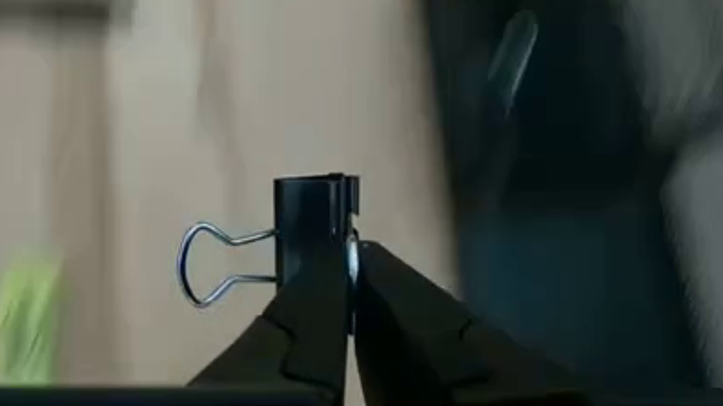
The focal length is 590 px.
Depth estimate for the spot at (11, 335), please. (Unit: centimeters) Its depth is about 19.4 cm.
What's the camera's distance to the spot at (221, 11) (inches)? Around 9.8 in.
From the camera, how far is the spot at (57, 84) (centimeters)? That's 22.0 cm.
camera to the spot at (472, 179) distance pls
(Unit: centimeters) It's roughly 26.3 cm from the lens.
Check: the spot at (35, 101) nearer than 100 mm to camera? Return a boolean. False
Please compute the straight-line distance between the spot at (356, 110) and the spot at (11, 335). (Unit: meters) About 0.161 m apart.
